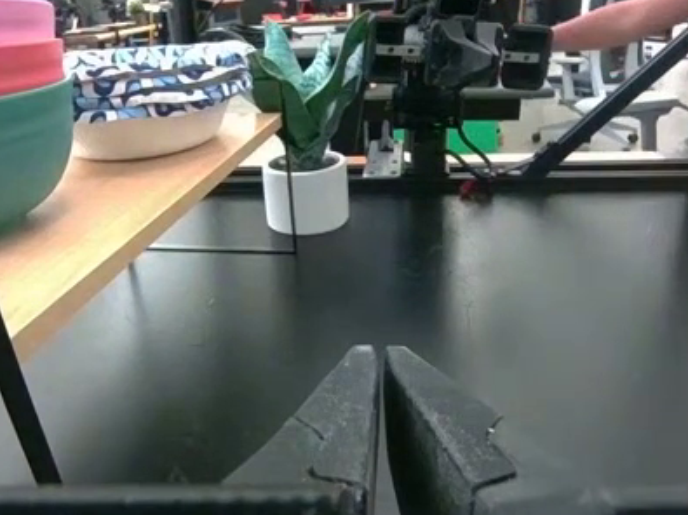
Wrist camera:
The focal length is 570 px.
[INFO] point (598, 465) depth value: 32.6 centimeters
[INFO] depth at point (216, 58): 39.2 centimeters
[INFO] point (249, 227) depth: 67.0 centimeters
